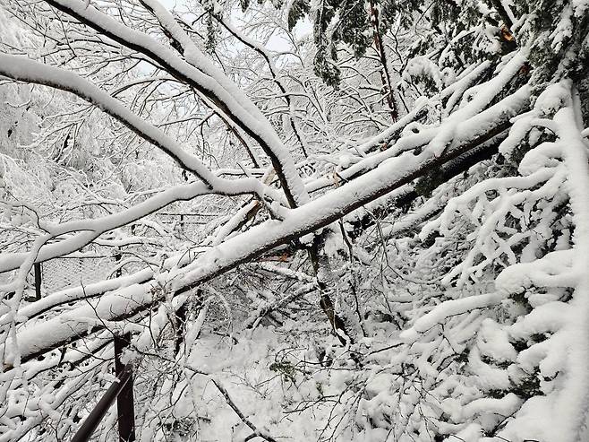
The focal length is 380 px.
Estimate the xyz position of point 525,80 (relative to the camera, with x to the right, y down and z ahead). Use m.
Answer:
(1.40, -0.85, 2.31)

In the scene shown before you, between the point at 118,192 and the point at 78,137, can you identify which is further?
the point at 118,192

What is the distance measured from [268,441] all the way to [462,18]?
3934 mm

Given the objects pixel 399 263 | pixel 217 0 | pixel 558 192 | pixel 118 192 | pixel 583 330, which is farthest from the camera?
pixel 118 192

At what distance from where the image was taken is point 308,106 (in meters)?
8.07

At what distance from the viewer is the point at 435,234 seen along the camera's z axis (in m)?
3.28

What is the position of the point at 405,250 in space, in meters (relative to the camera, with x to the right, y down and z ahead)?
(1.15, 0.31, 3.94)

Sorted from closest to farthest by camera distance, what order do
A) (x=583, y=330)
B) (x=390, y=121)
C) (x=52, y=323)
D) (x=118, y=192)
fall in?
(x=583, y=330), (x=52, y=323), (x=390, y=121), (x=118, y=192)

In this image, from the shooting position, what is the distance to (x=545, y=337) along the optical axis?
1.32 m

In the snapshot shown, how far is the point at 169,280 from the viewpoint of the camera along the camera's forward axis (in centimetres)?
227

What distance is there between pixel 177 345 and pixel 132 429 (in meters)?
0.80

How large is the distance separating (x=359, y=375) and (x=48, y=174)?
11.4 m

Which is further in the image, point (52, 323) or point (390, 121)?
point (390, 121)

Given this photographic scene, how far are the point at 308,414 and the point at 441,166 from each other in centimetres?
310

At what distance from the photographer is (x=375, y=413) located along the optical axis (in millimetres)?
3166

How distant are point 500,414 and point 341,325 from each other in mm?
2185

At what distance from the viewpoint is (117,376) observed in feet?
6.78

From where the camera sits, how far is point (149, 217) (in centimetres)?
596

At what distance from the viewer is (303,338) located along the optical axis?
16.3 ft

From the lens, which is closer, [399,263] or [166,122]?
[399,263]

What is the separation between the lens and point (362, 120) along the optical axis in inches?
278

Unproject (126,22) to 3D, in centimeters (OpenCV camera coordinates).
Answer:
(-196, -231, 446)

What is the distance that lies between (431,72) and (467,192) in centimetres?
257
